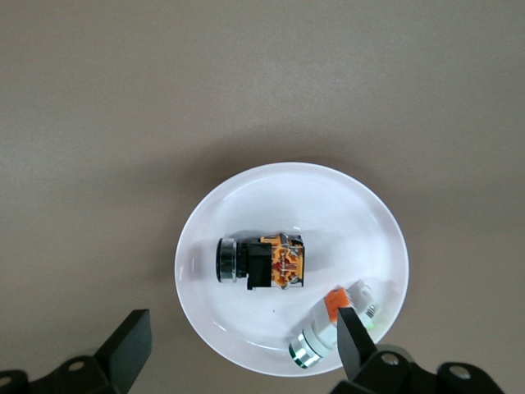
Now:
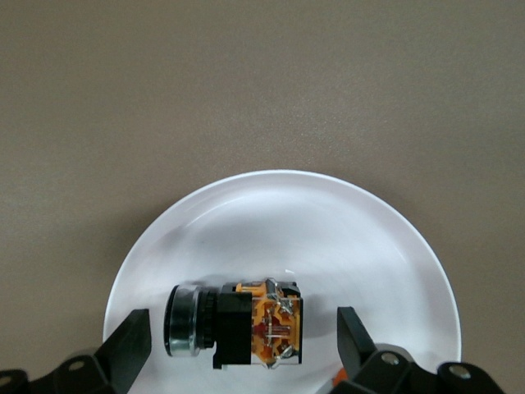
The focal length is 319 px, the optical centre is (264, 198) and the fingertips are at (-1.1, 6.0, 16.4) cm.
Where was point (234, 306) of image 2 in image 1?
[259, 252]
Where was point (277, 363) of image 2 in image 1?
[288, 286]
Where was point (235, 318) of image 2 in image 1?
[261, 259]
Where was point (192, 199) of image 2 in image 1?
[229, 182]
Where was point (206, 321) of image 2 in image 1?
[242, 261]
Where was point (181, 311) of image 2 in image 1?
[226, 255]
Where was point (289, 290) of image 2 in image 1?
[295, 241]
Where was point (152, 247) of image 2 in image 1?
[202, 214]
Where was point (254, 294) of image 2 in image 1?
[273, 244]
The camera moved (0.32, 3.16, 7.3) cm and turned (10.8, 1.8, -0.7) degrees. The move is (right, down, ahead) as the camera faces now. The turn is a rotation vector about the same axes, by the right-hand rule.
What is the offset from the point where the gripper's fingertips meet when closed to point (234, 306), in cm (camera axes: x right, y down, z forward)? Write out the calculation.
Match in image 1: (259, 252)
Lens distortion: small, but the parallax is too slight for a reliable depth
Depth by eye ≈ 15.4 cm
Right of the camera = (x - centre x) · depth / focal length = (234 - 264) · 15.4 / 319 = -1.4 cm
Down from the camera = (y - centre y) · depth / focal length = (306 - 198) · 15.4 / 319 = 5.2 cm
Offset = (right, down, depth) - fingertips = (-1.4, 5.2, 15.4) - (-1.1, 6.0, 16.4) = (-0.3, -0.8, -1.0) cm
Between the fingers? yes
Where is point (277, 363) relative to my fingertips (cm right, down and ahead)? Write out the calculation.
Match in image 1: (288, 286)
Lens distortion: small
Without the rotation = (288, 286) rotated by (-10.8, -1.8, 0.7) degrees = (278, 355)
Shift in y = 355 - 363 = -8 px, too small to triangulate
Depth by eye ≈ 15.3 cm
Right of the camera = (x - centre x) · depth / focal length = (277 - 264) · 15.3 / 319 = 0.6 cm
Down from the camera = (y - centre y) · depth / focal length = (363 - 198) · 15.3 / 319 = 7.9 cm
Offset = (right, down, depth) - fingertips = (0.6, 7.9, 15.3) - (-1.1, 6.0, 16.4) = (1.7, 1.9, -1.1) cm
Between the fingers? no
